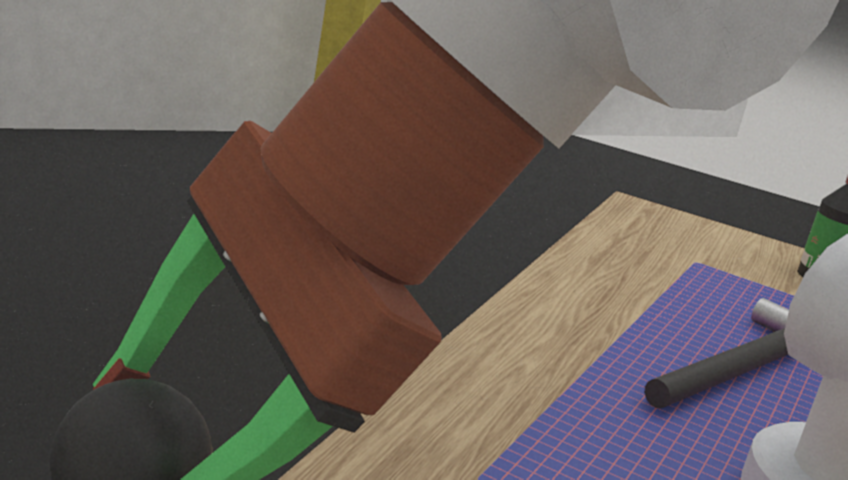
depth of the ball seen at (130, 434)
I need it in mm.
339 mm.

depth of the surface at (174, 258)
I need it in mm.
379 mm.

depth of the hammer seen at (724, 362)
I need it in mm.
870 mm.

depth of the surface at (540, 198)
I need it in mm.
4329 mm.

